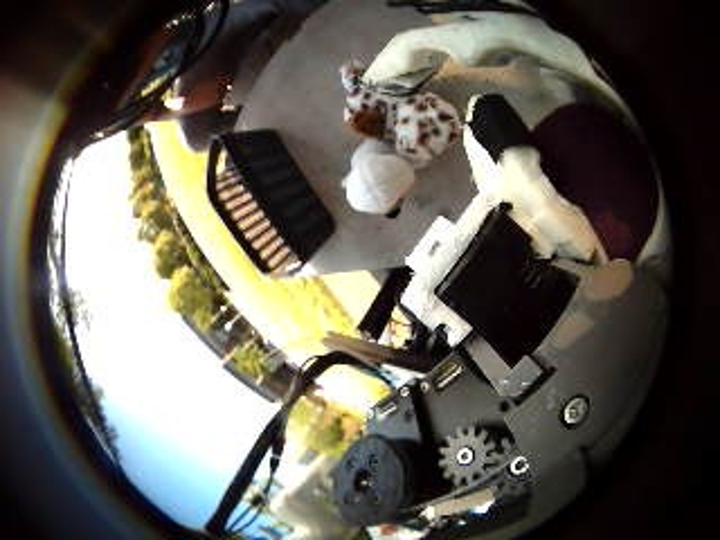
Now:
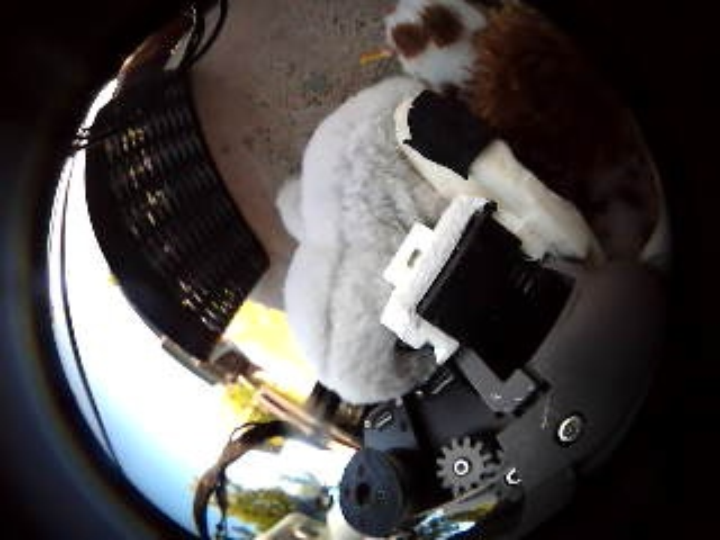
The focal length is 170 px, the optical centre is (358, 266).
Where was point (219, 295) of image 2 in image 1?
[314, 235]
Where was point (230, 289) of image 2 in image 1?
[319, 233]
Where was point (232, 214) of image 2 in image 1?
[317, 201]
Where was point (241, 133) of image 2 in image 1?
[319, 165]
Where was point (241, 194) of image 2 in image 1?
[321, 192]
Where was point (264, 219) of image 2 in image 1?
[333, 201]
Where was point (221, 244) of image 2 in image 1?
[314, 213]
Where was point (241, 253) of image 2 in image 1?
[323, 218]
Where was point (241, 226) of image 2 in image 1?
[322, 207]
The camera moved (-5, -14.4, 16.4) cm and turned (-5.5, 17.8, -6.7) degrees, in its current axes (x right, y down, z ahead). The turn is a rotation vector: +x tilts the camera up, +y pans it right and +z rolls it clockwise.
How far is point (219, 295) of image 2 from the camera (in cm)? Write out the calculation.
Match in image 1: (314, 235)
Lens distortion: too large to triangulate
Estimated depth ≈ 13.8 cm
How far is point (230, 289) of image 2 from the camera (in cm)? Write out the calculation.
Match in image 1: (319, 233)
Lens distortion: too large to triangulate
Estimated depth ≈ 15.0 cm
